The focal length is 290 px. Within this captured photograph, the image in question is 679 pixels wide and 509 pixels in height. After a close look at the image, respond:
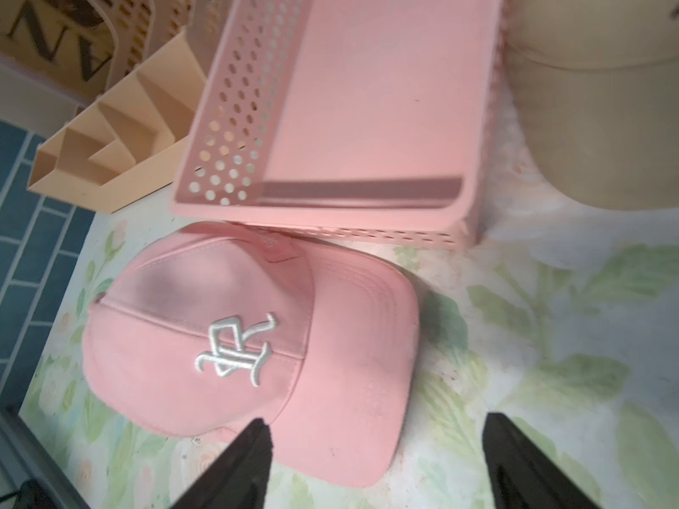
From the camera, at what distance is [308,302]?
0.212m

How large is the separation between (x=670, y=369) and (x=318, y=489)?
237 millimetres

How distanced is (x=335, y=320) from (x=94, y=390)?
0.158m

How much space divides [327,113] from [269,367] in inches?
9.64

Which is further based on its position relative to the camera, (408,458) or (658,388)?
(408,458)

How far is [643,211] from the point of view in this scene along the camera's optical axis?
153mm

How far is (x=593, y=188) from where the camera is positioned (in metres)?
0.165

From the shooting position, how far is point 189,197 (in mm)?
270

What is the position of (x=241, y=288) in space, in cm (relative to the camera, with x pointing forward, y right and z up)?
(19.9, -6.4, -2.2)

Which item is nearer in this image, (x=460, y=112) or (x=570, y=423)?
(x=570, y=423)

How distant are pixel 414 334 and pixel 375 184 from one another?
0.129 m

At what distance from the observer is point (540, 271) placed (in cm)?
17.5

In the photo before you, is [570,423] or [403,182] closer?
[570,423]

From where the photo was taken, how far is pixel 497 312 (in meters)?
0.182

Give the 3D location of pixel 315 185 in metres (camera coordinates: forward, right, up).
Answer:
(0.295, -0.022, 0.064)

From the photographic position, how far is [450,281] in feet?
0.669

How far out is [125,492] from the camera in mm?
330
